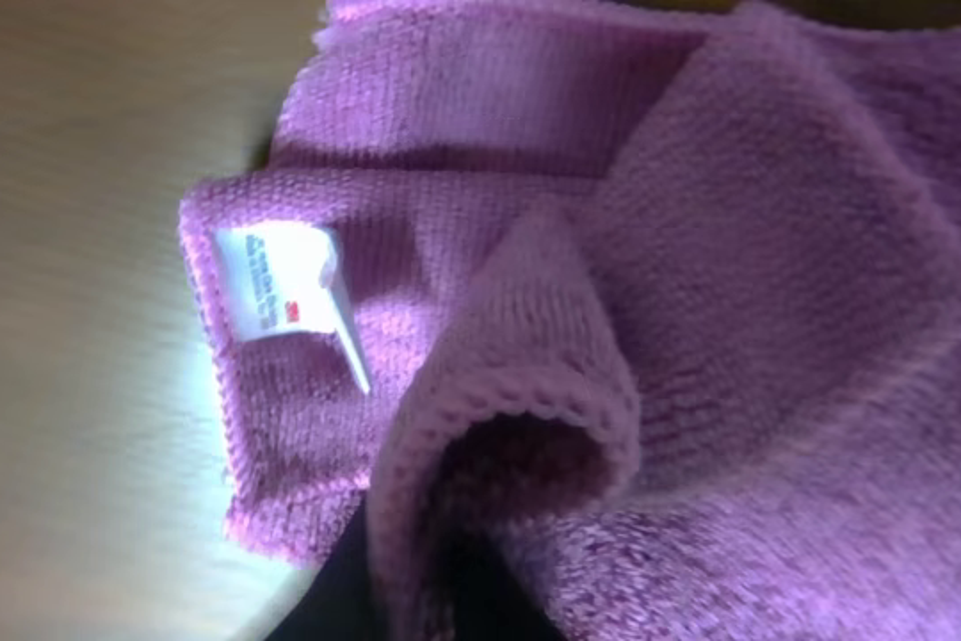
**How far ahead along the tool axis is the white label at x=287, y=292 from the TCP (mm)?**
30

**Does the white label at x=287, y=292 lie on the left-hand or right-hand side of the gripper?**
left

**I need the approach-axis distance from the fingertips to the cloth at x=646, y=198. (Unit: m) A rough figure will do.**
0.03

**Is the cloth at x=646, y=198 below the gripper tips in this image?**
no

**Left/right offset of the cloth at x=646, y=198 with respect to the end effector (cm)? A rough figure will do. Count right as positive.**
4

